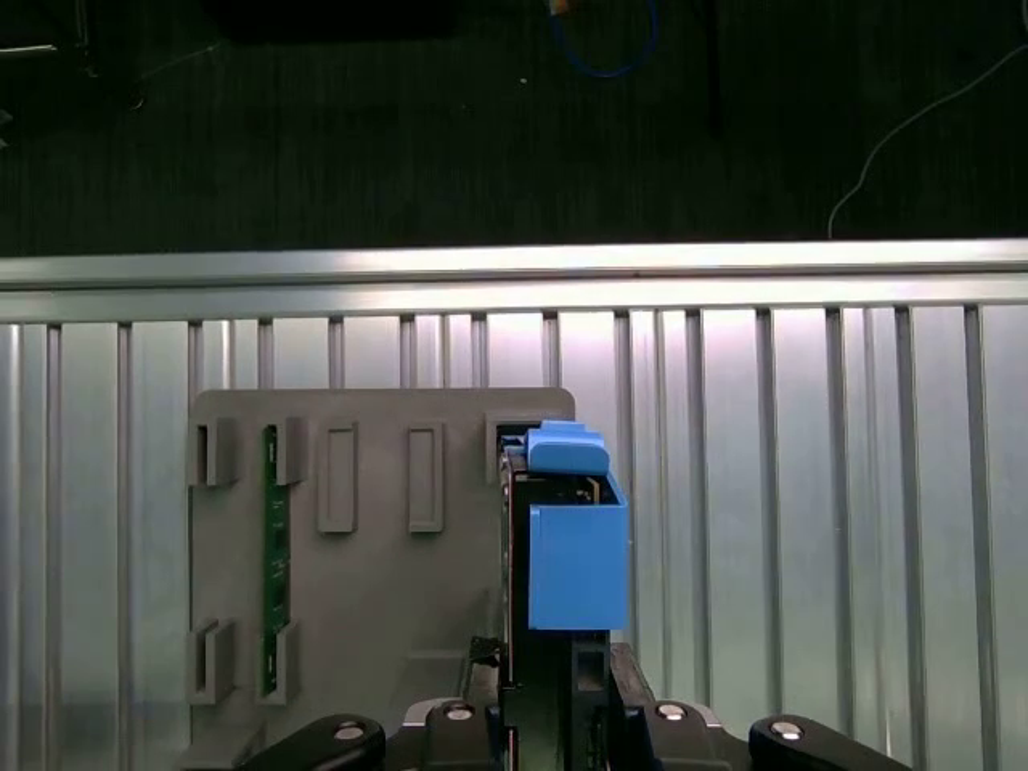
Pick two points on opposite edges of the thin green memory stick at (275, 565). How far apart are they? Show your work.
Actual size ~ 13.3 cm
Opposite edges: (275, 428), (275, 689)
Size in pixels = 689 - 428 = 261 px
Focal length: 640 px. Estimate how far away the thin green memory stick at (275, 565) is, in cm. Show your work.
Depth = focal length * actual size / size in pixels = 640 * 13.3 / 261 = 32.6 cm
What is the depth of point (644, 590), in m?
0.35
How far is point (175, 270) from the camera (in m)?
0.35
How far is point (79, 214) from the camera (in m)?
1.18
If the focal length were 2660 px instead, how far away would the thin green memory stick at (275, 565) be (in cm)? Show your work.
Depth = focal length * actual size / size in pixels = 2660 * 13.3 / 261 = 135.5 cm
